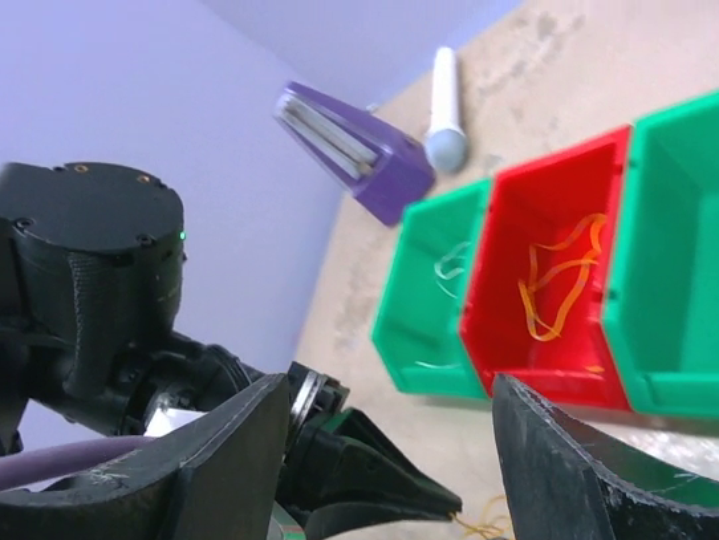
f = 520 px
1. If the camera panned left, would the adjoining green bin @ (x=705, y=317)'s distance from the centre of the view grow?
yes
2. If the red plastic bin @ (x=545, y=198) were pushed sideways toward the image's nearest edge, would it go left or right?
right
